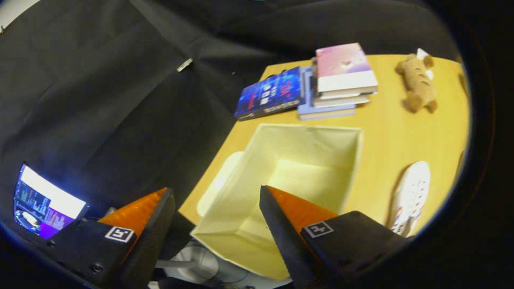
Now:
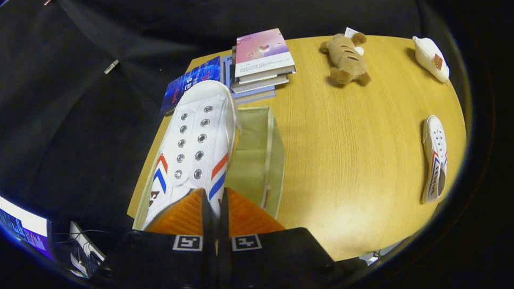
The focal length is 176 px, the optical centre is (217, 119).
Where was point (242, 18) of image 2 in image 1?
[318, 29]
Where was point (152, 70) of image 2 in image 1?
[226, 73]
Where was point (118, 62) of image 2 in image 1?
[191, 61]
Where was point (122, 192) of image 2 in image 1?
[175, 188]
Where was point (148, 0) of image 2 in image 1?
[224, 1]
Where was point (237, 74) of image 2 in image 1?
[320, 89]
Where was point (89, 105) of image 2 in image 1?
[159, 100]
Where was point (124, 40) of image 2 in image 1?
[198, 40]
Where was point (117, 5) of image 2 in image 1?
[190, 4]
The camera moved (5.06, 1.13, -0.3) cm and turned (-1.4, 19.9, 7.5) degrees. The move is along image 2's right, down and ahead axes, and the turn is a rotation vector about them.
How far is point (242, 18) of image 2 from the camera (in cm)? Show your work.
Same point in image 1: (318, 29)
Lens distortion: too large to triangulate
Depth ≈ 62.4 cm
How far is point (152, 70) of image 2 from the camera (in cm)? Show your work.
Same point in image 1: (226, 73)
Lens distortion: too large to triangulate
Depth ≈ 98.2 cm
